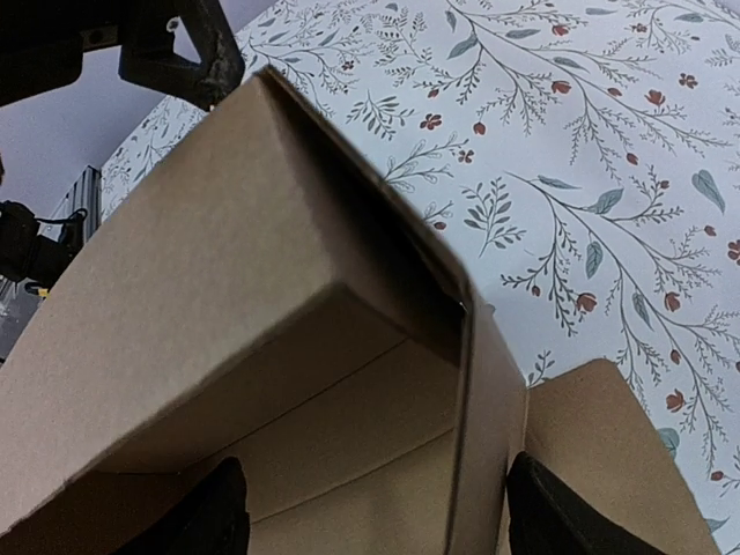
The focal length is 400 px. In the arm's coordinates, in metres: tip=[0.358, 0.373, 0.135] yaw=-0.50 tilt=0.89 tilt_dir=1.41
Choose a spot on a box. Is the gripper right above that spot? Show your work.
Box: pixel (275, 318)
Going straight down, the gripper lands at: (462, 449)
Offset right in the picture ~ 0.009 m (as if seen from straight overhead; perspective puts the point's pixel left of the landing spot)
Offset up in the picture ~ 0.028 m
Picture right, in the arm's axes = (cos(yaw), sin(yaw)) = (cos(-0.50), sin(-0.50)) = (0.878, -0.479)
Picture up, in the arm's axes = (-sin(yaw), cos(yaw)) = (0.479, 0.878)
Move = offset right * picture right + offset up * picture up = 0.009 * (0.878, -0.479) + 0.028 * (0.479, 0.878) = (0.021, 0.020) m
Target = tip + move = (0.358, 0.373) + (0.021, 0.020) = (0.379, 0.393) m
Length of the move = sqrt(0.021**2 + 0.020**2) = 0.029 m
Lined up (within 0.02 m)? 0.029 >= 0.02, so no
